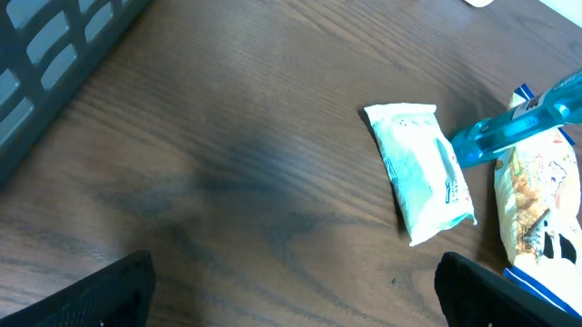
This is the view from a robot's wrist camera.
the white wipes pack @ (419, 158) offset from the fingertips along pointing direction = 14.6 centimeters
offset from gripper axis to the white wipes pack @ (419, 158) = right by 10.3 centimeters and down by 2.9 centimeters
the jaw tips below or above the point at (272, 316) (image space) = above
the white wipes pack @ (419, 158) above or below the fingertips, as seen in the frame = above
